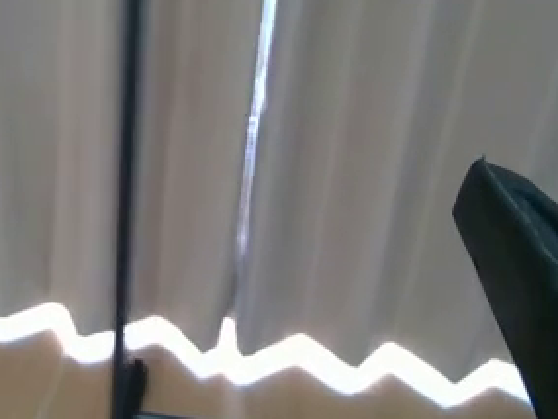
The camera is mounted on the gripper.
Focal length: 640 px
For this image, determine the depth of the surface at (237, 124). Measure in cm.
~91.9 cm

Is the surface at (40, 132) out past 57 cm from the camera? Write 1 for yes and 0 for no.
1

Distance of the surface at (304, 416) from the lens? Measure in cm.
~103.6 cm

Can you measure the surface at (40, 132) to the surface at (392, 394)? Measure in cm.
~71.4 cm

